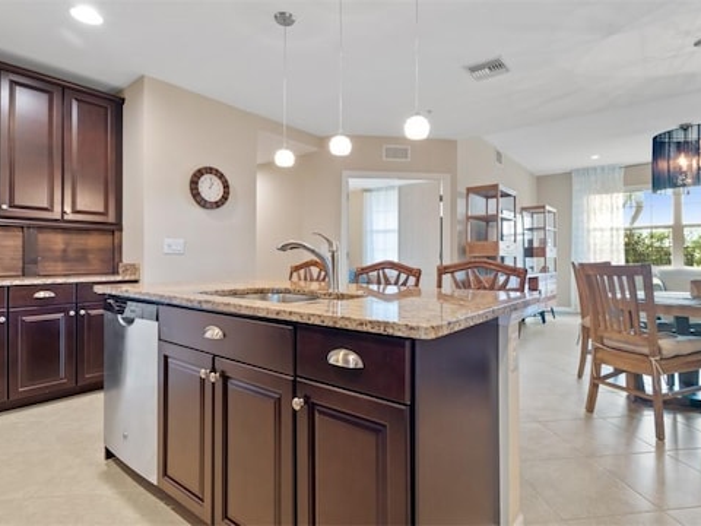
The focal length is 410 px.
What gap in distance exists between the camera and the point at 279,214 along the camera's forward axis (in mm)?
5444

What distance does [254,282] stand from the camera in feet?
7.81

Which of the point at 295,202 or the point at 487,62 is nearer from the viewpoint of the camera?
the point at 487,62

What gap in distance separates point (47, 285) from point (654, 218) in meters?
8.23

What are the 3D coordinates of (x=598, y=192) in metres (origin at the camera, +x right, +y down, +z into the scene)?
(4.40, -1.26, 7.11)

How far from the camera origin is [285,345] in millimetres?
1212

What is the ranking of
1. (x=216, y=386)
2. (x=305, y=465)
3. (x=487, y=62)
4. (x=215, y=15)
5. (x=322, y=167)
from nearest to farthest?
(x=305, y=465) < (x=216, y=386) < (x=215, y=15) < (x=487, y=62) < (x=322, y=167)

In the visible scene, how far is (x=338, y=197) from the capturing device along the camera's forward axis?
4.89 metres

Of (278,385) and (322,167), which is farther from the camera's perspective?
(322,167)

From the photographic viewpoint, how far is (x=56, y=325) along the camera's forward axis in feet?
9.71

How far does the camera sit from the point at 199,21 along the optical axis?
2.56m

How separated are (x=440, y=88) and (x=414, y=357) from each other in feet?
10.4

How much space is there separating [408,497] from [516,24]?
2.73 meters

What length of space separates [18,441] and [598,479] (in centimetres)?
301

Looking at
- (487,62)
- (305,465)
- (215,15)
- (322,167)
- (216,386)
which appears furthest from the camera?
(322,167)

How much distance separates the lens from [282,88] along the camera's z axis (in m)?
3.54

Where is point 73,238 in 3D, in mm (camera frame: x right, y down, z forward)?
(-2250, -197, 3418)

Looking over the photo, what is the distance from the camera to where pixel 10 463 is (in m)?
2.08

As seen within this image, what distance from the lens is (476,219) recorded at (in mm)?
5275

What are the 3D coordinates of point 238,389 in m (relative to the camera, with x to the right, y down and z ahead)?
(-0.36, 0.41, 1.35)

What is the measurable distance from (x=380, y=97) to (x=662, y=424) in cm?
320

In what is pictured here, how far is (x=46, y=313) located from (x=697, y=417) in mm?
4360
